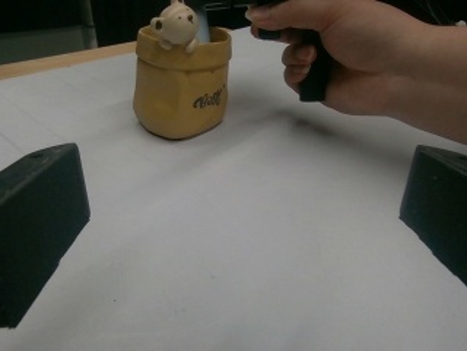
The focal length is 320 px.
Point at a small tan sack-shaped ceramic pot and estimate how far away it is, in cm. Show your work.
Position in the image: (180, 88)
Endpoints: (136, 80), (226, 85)
Apparent size = sqrt((226 - 136)**2 + (85 - 80)**2) = 90 px
Physical size ~ 7.4 cm
Depth = focal length * physical size / apparent size = 320 * 7.4 / 90 = 26.3 cm
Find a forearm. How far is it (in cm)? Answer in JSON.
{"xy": [464, 95], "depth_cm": 22.1}
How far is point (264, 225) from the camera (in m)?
0.202
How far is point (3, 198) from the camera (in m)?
0.060
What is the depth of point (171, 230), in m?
0.191
